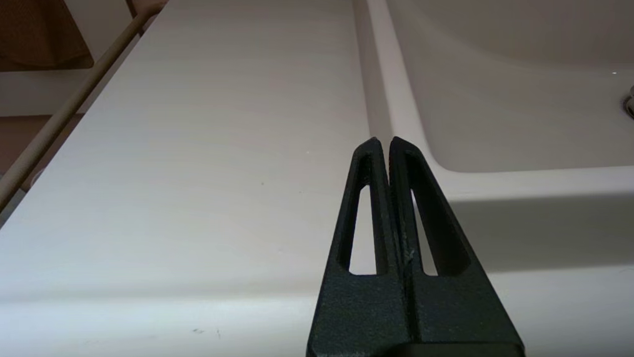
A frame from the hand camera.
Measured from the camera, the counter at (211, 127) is thirty centimetres away.
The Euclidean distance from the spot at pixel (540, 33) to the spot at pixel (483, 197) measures thirty-six centimetres.
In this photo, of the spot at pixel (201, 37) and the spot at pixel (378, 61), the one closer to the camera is the spot at pixel (378, 61).
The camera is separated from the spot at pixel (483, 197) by sixteen centimetres.
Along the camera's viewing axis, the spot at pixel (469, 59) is forty-four centimetres out.
